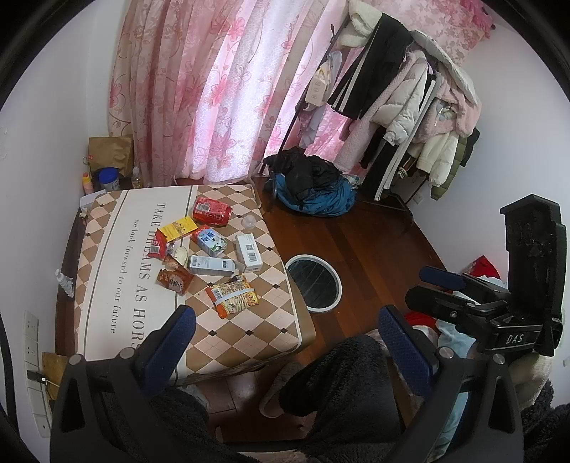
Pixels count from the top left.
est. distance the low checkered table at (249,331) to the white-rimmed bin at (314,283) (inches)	21.0
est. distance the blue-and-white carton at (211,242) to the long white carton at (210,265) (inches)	2.7
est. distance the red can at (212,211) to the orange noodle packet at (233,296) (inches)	9.4
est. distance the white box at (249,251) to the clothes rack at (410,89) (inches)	43.7
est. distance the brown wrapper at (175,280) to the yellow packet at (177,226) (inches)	6.6
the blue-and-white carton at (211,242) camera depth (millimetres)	517
